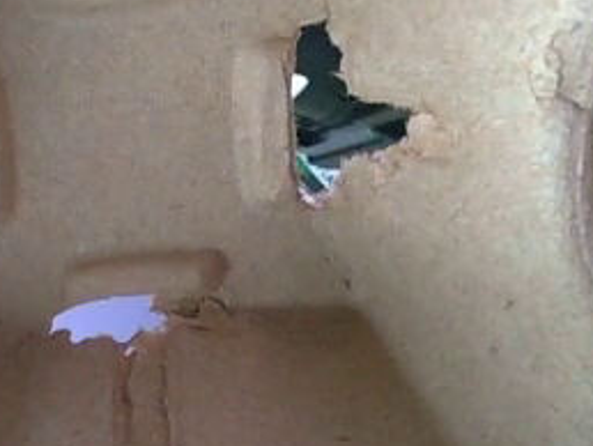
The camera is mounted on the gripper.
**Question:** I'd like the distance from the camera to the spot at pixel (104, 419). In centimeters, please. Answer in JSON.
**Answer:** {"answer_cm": 9.9}

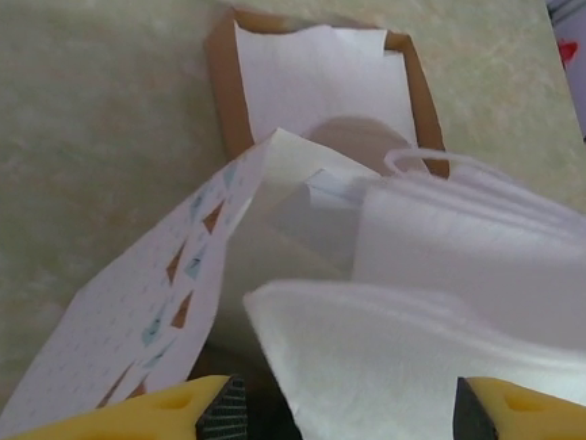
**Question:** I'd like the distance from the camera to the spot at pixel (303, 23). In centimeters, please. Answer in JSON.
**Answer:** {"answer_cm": 53.3}

